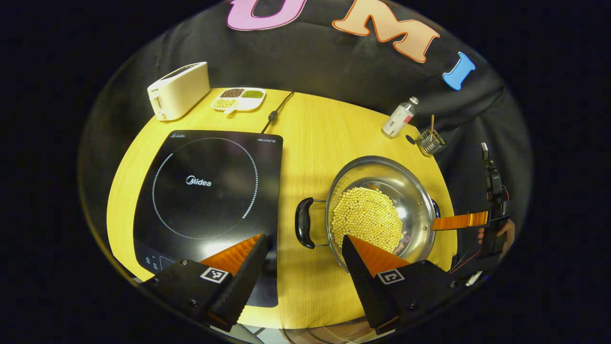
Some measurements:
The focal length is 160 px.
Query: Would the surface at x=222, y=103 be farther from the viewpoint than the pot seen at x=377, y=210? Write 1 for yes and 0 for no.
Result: 1
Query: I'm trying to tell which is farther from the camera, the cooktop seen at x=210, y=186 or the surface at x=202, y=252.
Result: the cooktop seen at x=210, y=186
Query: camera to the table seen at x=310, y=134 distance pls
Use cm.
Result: 36.8 centimeters
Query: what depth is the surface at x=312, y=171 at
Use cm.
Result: 31.0 centimeters
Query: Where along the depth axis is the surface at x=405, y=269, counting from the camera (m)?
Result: 0.062 meters
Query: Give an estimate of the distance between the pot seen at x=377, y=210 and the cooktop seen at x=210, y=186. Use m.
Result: 0.300 meters
